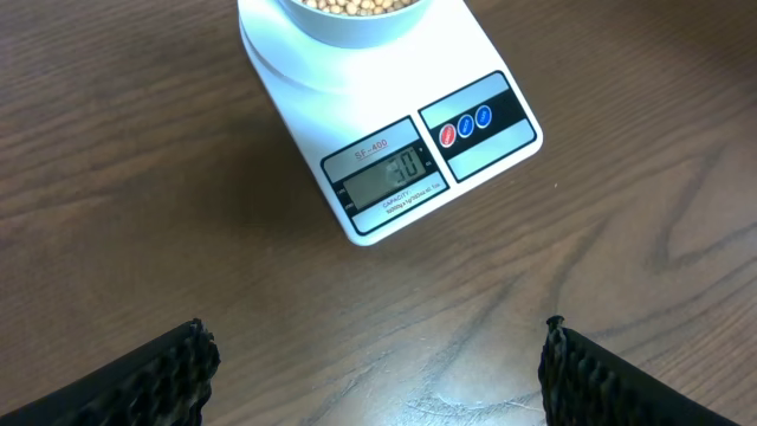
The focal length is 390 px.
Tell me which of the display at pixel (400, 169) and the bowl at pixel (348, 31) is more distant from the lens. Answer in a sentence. Between the display at pixel (400, 169) and the bowl at pixel (348, 31), the one lying at greater depth is the display.
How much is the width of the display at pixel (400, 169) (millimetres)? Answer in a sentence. From the image, the width of the display at pixel (400, 169) is estimated at 20 millimetres.
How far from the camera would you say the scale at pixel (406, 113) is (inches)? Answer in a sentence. The camera is separated from the scale at pixel (406, 113) by 9.9 inches.
